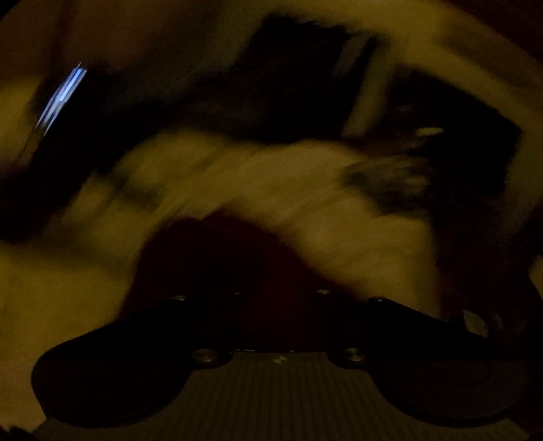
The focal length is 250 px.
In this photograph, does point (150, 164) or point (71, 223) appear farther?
point (150, 164)

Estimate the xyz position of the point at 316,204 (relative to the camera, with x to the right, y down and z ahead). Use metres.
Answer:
(0.088, -0.049, 0.591)

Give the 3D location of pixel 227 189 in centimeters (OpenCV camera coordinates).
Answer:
(-10.4, -7.2, 50.4)

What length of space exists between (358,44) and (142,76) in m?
1.759

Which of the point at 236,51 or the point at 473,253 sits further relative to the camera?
the point at 236,51

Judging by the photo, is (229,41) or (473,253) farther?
(229,41)

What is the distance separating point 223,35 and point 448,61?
2.237 meters

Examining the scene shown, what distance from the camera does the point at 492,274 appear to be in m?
1.349

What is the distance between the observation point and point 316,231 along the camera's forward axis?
441 mm

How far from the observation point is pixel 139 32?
1.194 metres

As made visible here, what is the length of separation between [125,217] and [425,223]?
86.3 centimetres

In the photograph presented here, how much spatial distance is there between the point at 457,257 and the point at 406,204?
54.88 inches

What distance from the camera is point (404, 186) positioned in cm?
64.6

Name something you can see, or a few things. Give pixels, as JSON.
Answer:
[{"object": "lit screen", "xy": [61, 98]}]

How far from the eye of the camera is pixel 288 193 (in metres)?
0.630

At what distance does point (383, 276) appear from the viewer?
0.358 meters

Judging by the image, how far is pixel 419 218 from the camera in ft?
2.454

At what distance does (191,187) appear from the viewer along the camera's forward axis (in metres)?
0.480
